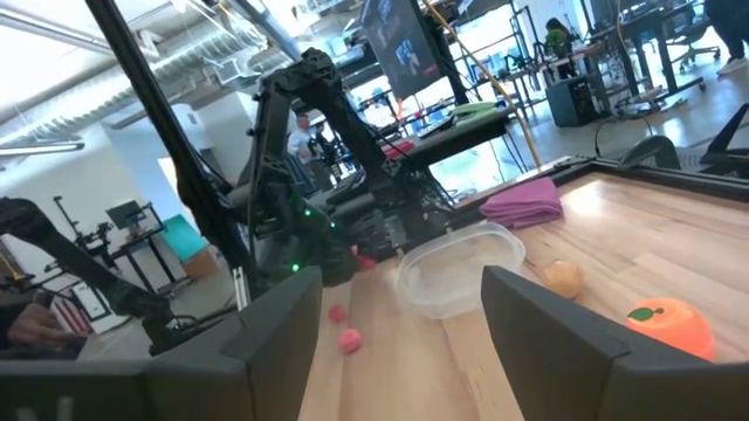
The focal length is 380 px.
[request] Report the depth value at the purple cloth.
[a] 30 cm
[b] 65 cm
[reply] [b]
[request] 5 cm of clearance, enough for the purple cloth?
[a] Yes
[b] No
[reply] [b]
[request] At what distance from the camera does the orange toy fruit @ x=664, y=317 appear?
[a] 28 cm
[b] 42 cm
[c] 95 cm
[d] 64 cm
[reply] [a]
